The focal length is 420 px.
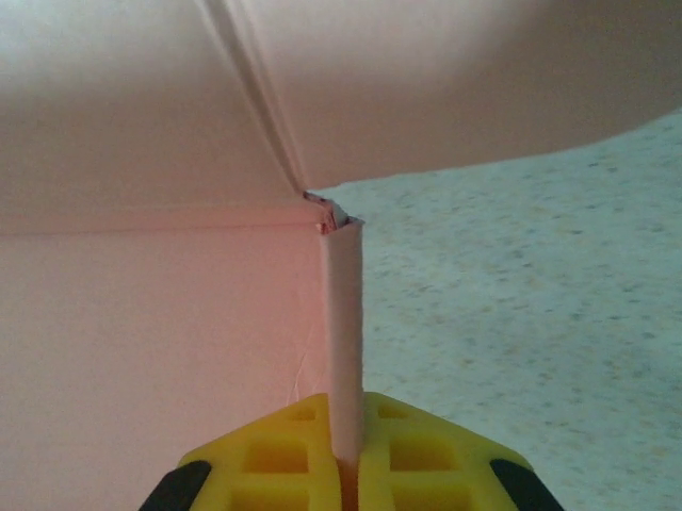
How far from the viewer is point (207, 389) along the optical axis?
11.1 cm

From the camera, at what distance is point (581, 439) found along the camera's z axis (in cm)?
18.2

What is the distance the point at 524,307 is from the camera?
0.20 m

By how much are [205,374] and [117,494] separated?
49mm

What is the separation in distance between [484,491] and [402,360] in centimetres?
19.7

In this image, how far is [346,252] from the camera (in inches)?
2.54

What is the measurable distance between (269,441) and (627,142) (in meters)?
0.20

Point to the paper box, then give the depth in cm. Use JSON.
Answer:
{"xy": [150, 331], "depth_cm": 11.1}

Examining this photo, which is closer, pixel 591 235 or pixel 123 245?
pixel 123 245

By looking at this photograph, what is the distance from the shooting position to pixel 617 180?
0.18 m

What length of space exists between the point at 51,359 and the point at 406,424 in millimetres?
103

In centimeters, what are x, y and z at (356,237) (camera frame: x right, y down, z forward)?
(0.2, -0.3, 6.5)

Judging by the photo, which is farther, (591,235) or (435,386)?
(435,386)

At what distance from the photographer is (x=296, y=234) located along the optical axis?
0.335 ft

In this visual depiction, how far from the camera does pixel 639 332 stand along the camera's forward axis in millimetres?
173

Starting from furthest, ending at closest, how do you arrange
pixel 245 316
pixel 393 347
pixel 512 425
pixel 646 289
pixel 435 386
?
pixel 393 347, pixel 435 386, pixel 512 425, pixel 646 289, pixel 245 316

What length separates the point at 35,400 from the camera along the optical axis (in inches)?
4.67

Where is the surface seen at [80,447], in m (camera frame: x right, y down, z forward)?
(-0.075, 0.054, 0.119)
